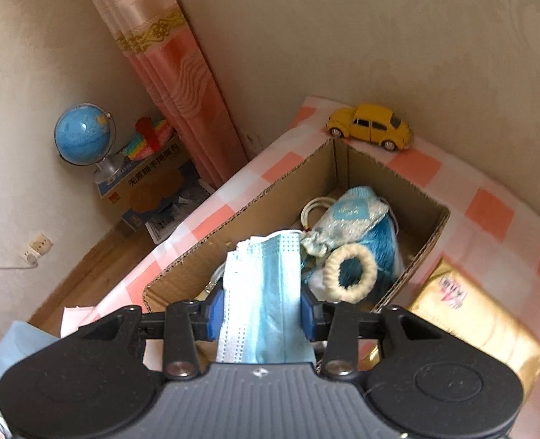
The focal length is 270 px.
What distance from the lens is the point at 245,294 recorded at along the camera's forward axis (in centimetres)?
13.4

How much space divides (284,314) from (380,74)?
32.9 centimetres

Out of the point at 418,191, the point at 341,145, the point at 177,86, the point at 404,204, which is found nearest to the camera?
the point at 418,191

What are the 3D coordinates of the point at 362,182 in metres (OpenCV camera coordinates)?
(0.092, -0.037, 0.254)

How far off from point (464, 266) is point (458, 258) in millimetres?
11

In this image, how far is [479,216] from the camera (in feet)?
0.756

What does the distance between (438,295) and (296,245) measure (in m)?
0.109

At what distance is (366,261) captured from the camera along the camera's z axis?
0.193 metres

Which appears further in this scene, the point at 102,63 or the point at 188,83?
the point at 102,63

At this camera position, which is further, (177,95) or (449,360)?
(177,95)

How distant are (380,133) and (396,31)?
13.4 cm

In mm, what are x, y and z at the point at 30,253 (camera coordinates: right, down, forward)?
(-1030, 141, 811)

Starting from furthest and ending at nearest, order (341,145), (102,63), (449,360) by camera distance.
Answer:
(102,63) → (341,145) → (449,360)

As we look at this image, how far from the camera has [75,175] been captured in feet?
2.754

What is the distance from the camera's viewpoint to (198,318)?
0.316 ft

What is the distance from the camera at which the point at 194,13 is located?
1.566ft

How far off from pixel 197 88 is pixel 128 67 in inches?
16.82

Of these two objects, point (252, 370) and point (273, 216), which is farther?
point (273, 216)

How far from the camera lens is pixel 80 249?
0.995m

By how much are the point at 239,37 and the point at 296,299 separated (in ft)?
1.728

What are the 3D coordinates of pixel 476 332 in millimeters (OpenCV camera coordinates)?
(140, 74, 129)

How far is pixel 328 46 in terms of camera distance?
32.8 centimetres

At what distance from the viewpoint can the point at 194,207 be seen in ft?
3.150
